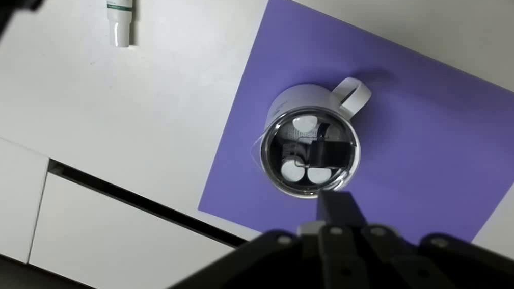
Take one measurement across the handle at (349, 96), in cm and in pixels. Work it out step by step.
Actual size ≈ 2.9 cm
Endpoints: (339, 106), (363, 83)
Size in the image = sqrt((363 - 339)^2 + (106 - 83)^2) = 33 px
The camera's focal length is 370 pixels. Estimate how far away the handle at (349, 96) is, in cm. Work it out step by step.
Distance from the camera = focal length * actual size / size in the image = 370 * 2.9 / 33 = 32.5 cm
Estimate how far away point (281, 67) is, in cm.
38.8
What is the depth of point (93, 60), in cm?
39.8
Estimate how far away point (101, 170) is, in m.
0.453
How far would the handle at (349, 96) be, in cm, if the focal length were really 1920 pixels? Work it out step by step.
Distance from the camera = focal length * actual size / size in the image = 1920 * 2.9 / 33 = 168.7 cm
